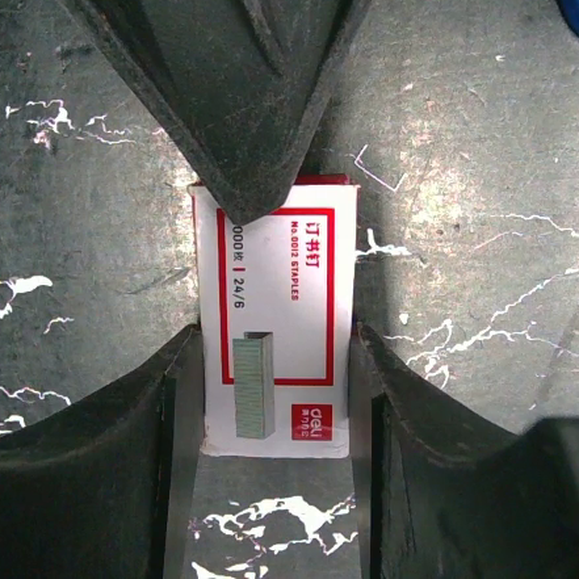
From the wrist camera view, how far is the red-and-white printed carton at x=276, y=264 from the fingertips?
~0.026 m
